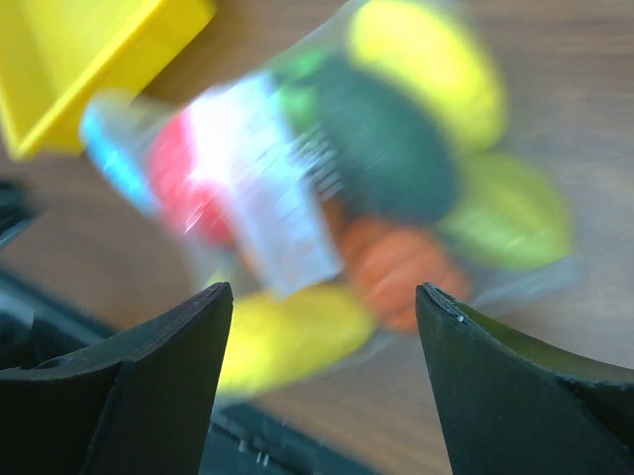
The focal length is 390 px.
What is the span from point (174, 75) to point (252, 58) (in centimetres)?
8.9

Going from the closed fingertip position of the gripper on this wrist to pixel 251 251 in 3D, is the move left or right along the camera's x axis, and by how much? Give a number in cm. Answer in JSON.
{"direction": "left", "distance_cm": 3.5}

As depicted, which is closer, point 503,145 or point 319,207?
point 319,207

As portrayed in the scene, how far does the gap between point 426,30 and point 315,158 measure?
0.10 meters

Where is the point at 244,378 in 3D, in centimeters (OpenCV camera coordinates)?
(-4.5, 7.5, 21.7)

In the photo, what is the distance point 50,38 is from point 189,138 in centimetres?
41.7

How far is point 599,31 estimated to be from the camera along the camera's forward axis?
228 millimetres

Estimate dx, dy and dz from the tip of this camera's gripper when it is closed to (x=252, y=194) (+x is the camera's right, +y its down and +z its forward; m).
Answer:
(-0.032, -0.041, 0.031)

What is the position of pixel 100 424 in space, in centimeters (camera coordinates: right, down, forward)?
(-3.7, 3.0, 6.4)

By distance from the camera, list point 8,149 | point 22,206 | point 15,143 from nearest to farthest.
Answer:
point 22,206
point 15,143
point 8,149

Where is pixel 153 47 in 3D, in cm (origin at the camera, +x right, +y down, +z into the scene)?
(-15.0, -17.2, 33.7)

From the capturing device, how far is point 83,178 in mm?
427

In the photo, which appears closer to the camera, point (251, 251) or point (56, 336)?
point (251, 251)

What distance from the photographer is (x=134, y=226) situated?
0.39 meters

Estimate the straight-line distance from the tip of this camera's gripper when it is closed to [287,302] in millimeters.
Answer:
83

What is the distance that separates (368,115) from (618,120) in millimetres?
153

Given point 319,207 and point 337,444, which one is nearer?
point 319,207

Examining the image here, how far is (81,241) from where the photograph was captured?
428 mm

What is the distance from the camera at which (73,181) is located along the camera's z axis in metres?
0.43

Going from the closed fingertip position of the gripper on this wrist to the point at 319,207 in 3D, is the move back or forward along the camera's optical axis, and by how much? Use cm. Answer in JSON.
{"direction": "forward", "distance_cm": 3.6}

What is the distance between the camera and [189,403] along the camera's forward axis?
105 millimetres

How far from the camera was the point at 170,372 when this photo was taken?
9.2 centimetres

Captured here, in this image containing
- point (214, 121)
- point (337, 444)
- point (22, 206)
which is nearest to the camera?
point (214, 121)

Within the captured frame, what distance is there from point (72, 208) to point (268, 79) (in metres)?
0.36

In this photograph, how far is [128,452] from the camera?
0.241 feet

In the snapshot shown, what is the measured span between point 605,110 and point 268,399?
12.29 inches

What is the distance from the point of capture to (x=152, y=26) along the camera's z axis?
313mm
